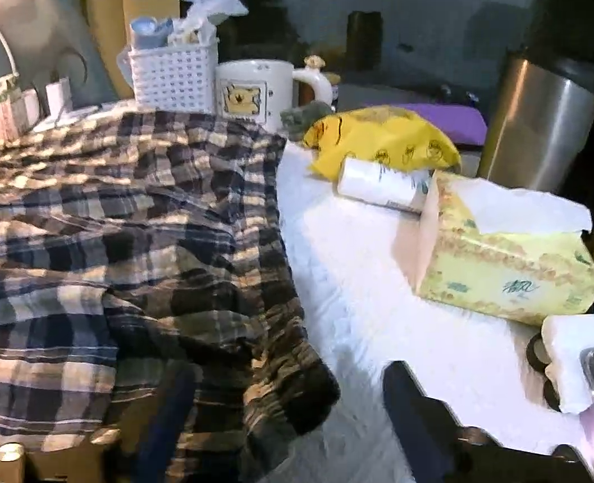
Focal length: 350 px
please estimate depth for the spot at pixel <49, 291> 0.141 m
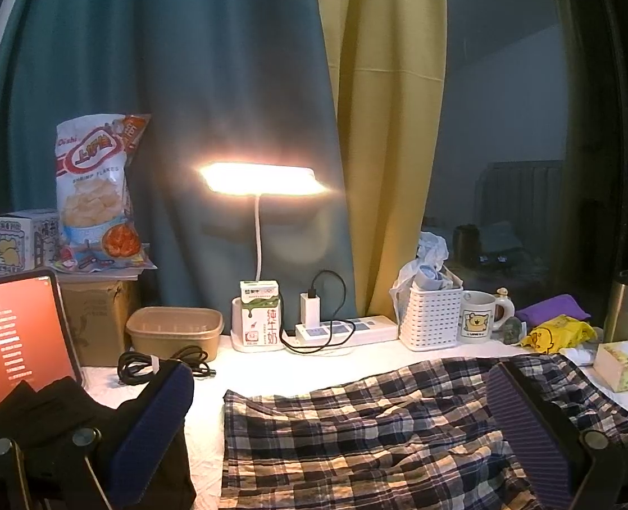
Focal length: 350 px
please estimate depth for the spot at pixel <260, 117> 0.530 m
